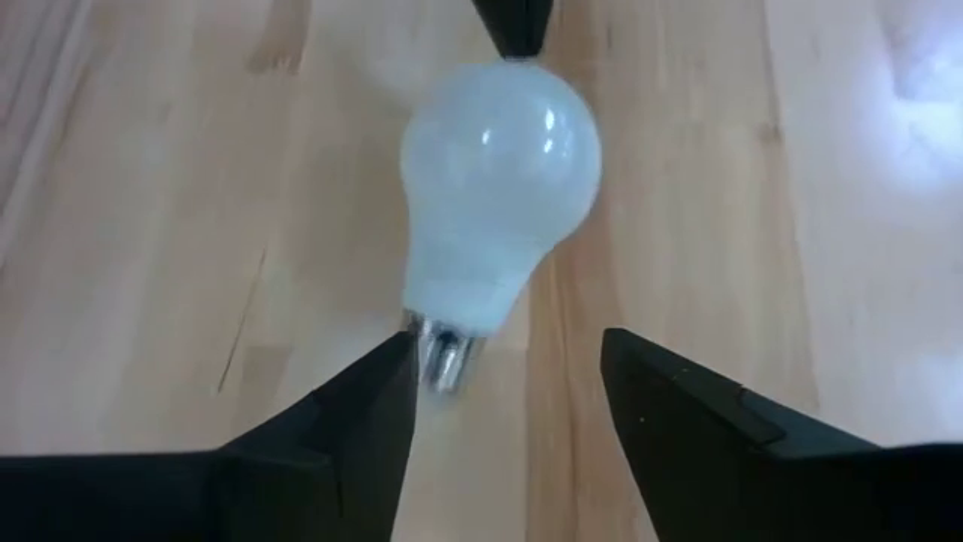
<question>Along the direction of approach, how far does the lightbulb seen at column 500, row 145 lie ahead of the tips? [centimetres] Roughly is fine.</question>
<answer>Around 3 cm.</answer>
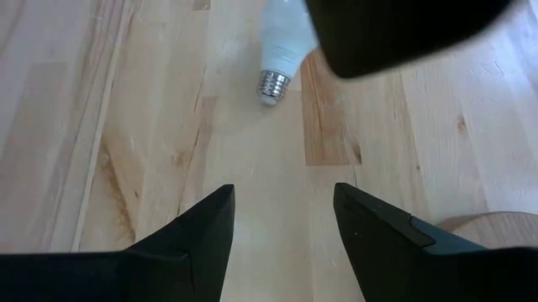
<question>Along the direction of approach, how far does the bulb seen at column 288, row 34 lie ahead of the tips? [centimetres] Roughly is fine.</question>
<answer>Around 14 cm.</answer>
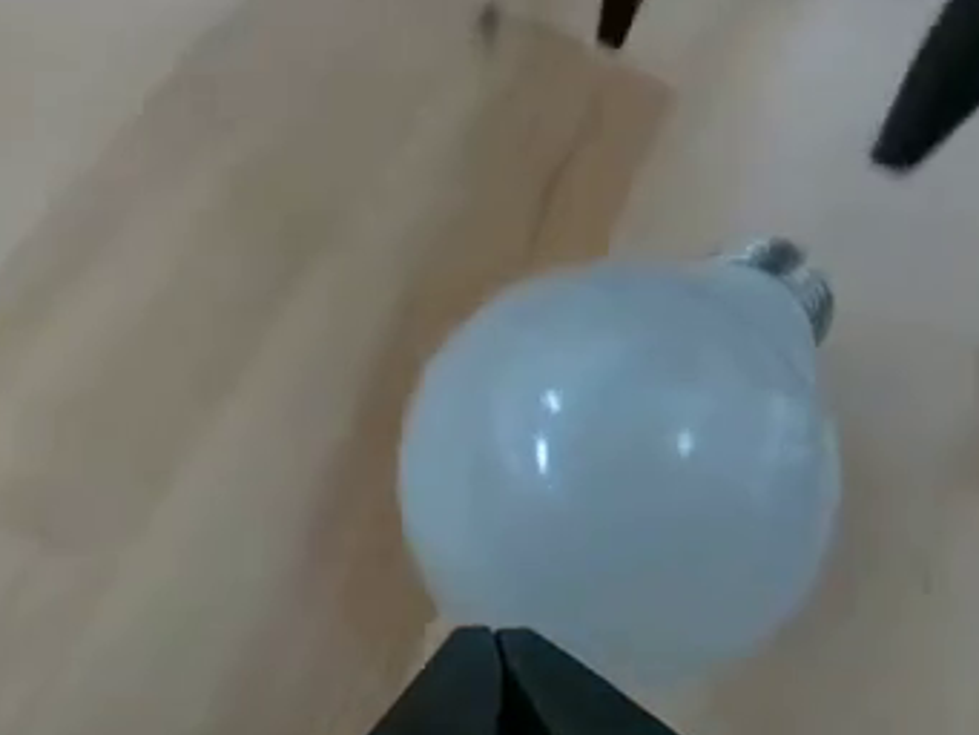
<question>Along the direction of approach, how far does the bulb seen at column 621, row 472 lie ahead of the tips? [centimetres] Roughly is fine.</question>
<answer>Around 1 cm.</answer>
